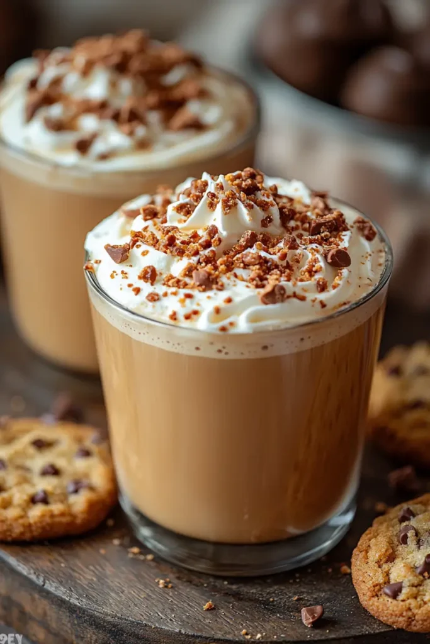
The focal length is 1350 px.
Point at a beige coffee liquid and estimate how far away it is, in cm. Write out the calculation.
Position in the image: (237, 422)
Edge pixels: (110, 419), (363, 422)
Span in the image = sqrt((363 - 110)**2 + (422 - 419)**2) = 253 px
Real span ~ 7.1 cm
Depth = focal length * real span / span in the image = 1350 * 7.1 / 253 = 37.9 cm
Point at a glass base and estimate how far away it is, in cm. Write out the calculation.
Position in the image: (240, 553)
Edge pixels: (137, 537), (332, 546)
Span in the image = sqrt((332 - 137)**2 + (546 - 537)**2) = 195 px
Real span ~ 5.8 cm
Depth = focal length * real span / span in the image = 1350 * 5.8 / 195 = 40.2 cm
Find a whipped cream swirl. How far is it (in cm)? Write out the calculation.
Position in the image: (235, 253)
Edge pixels: (88, 253), (382, 253)
Span in the image = 382 - 88 = 294 px
Real span ~ 8.1 cm
Depth = focal length * real span / span in the image = 1350 * 8.1 / 294 = 37.2 cm
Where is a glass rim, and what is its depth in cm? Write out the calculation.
Position in the image: (277, 328)
Edge pixels: (107, 302), (391, 274)
Span in the image = sqrt((391 - 107)**2 + (302 - 274)**2) = 285 px
Real span ~ 7.8 cm
Depth = focal length * real span / span in the image = 1350 * 7.8 / 285 = 36.9 cm
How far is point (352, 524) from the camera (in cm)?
41.9
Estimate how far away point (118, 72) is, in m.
0.470
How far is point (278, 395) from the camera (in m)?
0.368
